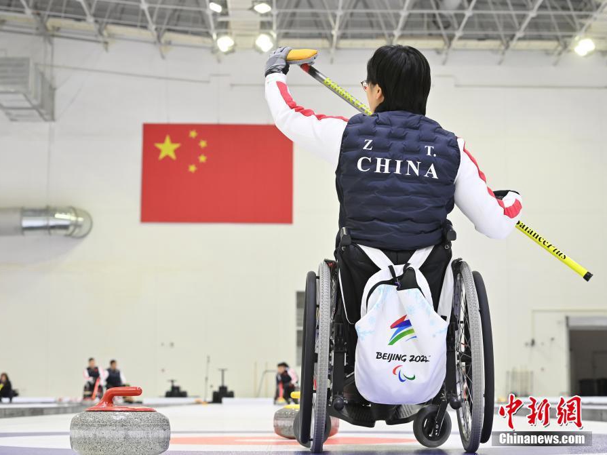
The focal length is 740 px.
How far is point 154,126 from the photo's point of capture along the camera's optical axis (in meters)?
21.7

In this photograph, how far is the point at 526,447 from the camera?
3164 millimetres

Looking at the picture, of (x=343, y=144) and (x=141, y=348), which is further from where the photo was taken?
(x=141, y=348)

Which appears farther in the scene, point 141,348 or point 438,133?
point 141,348

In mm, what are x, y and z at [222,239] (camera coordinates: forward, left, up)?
(21084, 2292, -328)

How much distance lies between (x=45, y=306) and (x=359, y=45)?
38.7 ft

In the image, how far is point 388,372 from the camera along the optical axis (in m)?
2.75

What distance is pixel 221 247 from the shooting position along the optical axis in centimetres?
2104

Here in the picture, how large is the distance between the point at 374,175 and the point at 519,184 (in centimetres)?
1958

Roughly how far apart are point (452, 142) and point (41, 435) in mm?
3347

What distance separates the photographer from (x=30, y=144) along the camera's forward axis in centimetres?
2167

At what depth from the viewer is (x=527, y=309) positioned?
68.8 feet

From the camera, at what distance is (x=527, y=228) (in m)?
3.63

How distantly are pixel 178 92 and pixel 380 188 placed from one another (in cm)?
1988

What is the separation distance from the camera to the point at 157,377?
66.9ft

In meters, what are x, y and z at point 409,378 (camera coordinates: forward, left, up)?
(2.77, -0.40, -0.56)

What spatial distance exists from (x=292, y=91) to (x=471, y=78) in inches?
212

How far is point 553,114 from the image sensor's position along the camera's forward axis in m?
22.0

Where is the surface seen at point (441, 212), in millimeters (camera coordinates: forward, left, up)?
(2994, -555, 60)

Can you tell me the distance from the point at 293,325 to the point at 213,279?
103 inches

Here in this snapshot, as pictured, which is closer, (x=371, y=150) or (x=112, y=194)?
(x=371, y=150)
